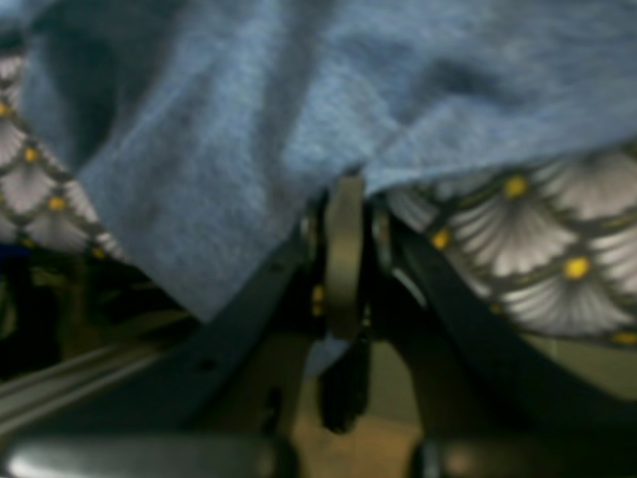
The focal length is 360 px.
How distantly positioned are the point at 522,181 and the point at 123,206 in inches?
5.72

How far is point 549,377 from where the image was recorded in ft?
0.168

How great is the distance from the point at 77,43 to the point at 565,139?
0.194m

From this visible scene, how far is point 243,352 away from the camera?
0.061m

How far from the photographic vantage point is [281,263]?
3.42 inches

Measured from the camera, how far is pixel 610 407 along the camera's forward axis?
0.150 ft

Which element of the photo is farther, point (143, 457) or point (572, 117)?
point (572, 117)

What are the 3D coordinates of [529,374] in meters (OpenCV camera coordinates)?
(0.032, 0.021, 0.052)

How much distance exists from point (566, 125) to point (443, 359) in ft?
0.268

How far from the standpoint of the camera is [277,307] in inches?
2.91

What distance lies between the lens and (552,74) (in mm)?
101

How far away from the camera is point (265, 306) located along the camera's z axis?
7.3 centimetres

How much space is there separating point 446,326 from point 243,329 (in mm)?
37

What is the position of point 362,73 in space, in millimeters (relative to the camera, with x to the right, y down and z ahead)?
(15, -54, 117)

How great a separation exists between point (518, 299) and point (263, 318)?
87 mm

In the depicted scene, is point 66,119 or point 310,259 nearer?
point 310,259

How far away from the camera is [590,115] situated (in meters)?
0.098

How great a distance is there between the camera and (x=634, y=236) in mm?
99

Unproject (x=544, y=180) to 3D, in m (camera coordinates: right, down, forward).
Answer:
(0.071, -0.018, 0.107)

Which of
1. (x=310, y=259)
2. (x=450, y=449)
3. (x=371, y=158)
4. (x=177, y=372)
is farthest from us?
(x=371, y=158)

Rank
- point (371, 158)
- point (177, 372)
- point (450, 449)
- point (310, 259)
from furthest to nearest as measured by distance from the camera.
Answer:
point (371, 158), point (310, 259), point (177, 372), point (450, 449)

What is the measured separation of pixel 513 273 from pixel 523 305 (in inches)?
0.43
